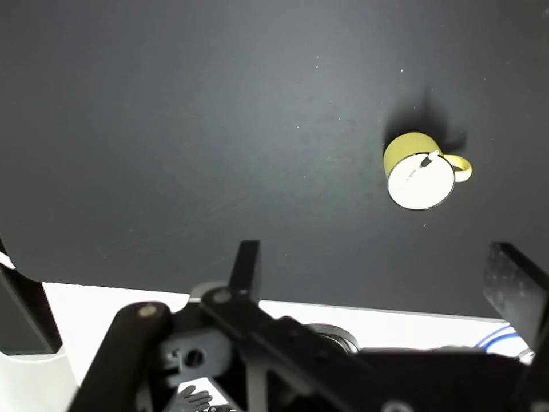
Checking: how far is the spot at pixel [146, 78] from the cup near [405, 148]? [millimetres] roughly 394 mm
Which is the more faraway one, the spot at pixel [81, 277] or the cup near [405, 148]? the spot at pixel [81, 277]
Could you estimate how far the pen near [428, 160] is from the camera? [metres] roughly 0.570 m
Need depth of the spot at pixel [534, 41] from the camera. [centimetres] roughly 55.2 cm
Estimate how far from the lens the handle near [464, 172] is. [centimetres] roughly 59.2 cm
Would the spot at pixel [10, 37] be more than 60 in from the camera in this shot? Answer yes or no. no
